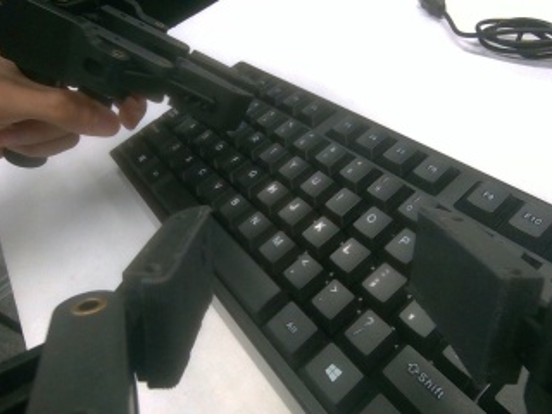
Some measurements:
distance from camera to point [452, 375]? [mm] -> 125 mm
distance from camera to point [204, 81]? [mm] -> 192 mm
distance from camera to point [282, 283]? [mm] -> 167 mm
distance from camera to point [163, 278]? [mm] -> 68 mm
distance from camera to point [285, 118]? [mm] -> 237 mm
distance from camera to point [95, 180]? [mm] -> 284 mm
